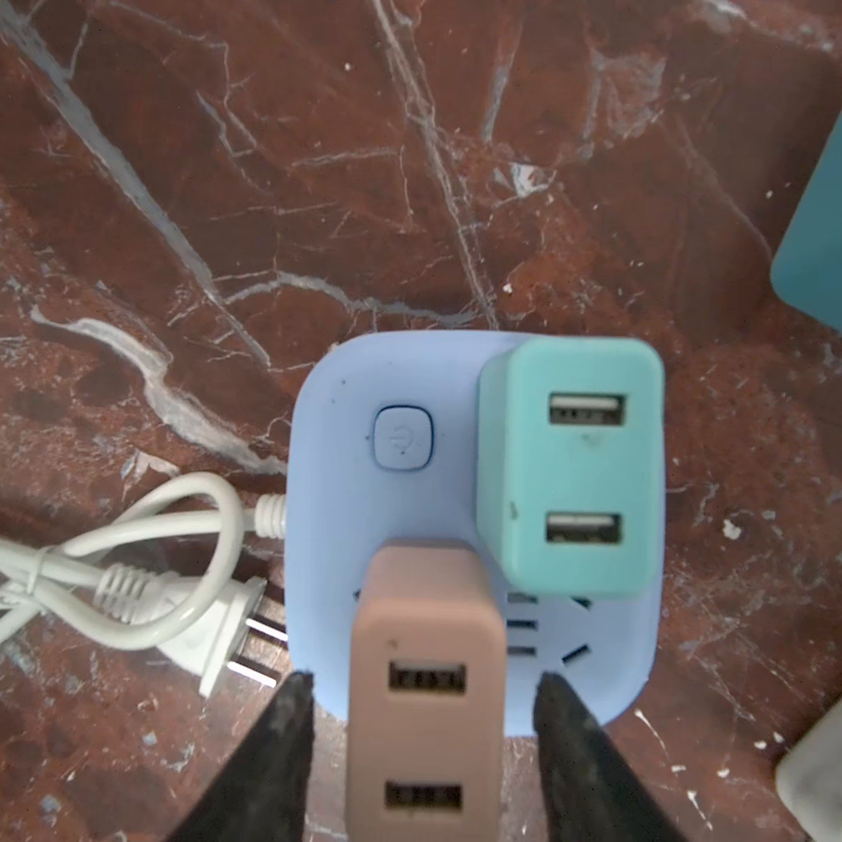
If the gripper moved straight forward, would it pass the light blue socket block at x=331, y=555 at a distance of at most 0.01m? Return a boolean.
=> false
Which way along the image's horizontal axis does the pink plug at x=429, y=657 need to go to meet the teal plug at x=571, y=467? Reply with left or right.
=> right
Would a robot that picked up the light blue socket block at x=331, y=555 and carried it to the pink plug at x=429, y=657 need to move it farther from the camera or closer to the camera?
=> closer
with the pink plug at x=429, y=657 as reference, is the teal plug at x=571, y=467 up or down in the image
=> up
